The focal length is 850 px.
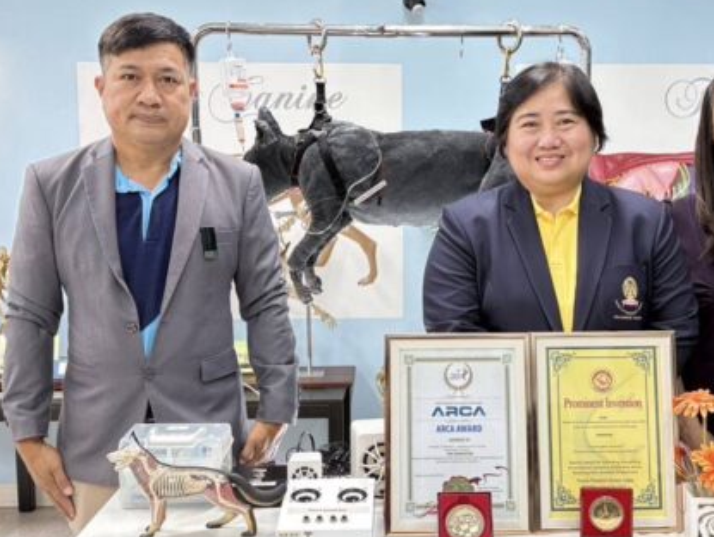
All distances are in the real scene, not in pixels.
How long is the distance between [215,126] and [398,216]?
127 centimetres

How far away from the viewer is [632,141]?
3409 mm

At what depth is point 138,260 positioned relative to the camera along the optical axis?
177cm

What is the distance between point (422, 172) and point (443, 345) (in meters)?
1.15

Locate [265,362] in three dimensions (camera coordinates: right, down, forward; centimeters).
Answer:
(-20, 20, 187)

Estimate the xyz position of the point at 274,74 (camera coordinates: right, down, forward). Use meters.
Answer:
(-0.32, -0.77, 3.45)

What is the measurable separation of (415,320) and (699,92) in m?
1.51

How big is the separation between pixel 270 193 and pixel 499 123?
1.02 metres

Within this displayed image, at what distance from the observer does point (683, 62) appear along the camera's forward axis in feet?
11.1

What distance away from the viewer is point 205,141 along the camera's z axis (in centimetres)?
353

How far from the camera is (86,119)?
3555 millimetres

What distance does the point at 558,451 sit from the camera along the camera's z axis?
1303 millimetres

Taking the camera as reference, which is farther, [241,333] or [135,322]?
[241,333]

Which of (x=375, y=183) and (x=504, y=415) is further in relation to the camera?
(x=375, y=183)

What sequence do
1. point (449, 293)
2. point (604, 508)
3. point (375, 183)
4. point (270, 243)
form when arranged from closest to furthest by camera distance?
point (604, 508) < point (449, 293) < point (270, 243) < point (375, 183)

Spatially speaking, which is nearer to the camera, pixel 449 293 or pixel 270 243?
pixel 449 293

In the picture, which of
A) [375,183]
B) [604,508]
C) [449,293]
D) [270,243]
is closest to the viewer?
[604,508]

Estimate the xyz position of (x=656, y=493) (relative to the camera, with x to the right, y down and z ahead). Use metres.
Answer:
(0.47, 0.35, 1.29)

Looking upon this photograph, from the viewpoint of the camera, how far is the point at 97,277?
1743mm

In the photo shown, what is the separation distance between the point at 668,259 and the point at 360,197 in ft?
3.58

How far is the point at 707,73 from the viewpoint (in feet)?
11.0

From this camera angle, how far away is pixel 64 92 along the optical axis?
11.7 ft

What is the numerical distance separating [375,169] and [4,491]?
2495mm
